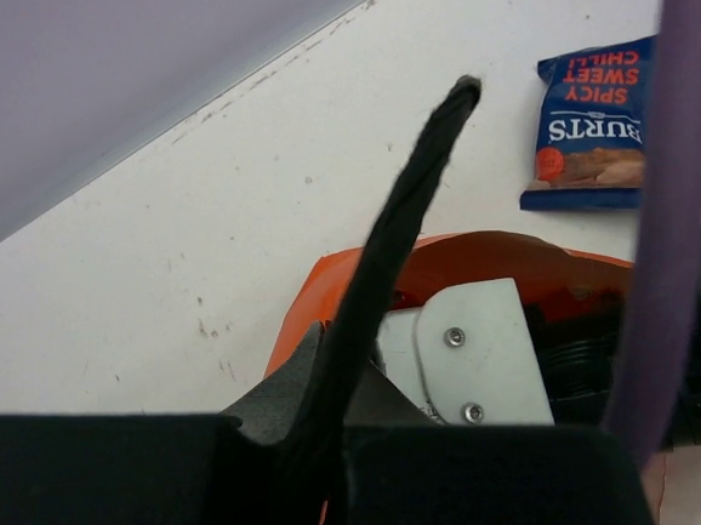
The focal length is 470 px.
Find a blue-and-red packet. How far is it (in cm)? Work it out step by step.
Pixel: (586, 120)
Edges: (579, 210), (594, 48)
Span in the image = √((594 - 579)² + (210 - 48)²) = 163 px
Actual span ≈ 15.4 cm
Distance = focal length · actual span / span in the image = 470 · 15.4 / 163 = 44.4 cm
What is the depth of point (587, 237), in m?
0.42
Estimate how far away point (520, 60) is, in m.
0.49
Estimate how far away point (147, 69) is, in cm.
50.8
